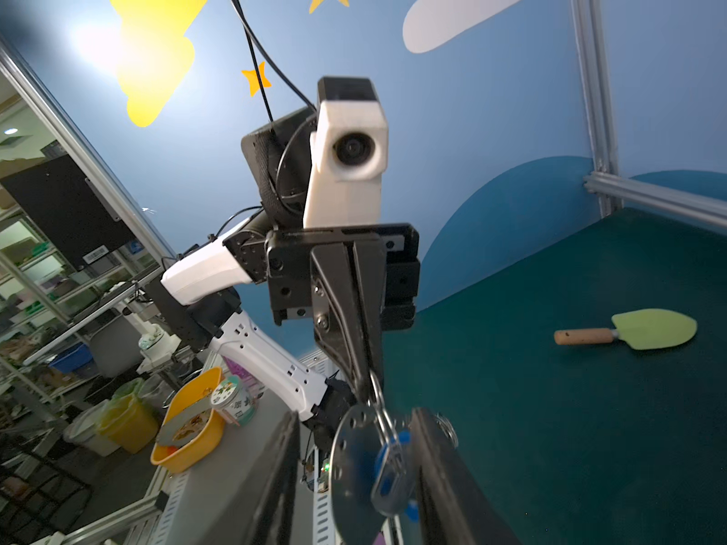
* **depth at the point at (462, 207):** 75.5 cm.
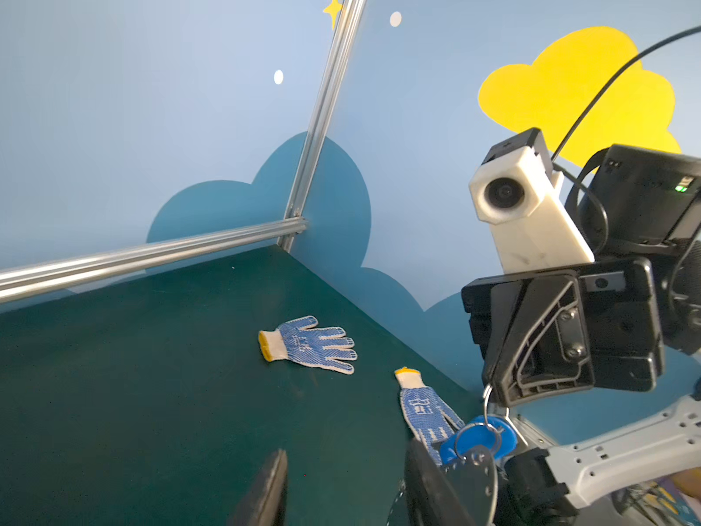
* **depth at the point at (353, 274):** 85.6 cm.
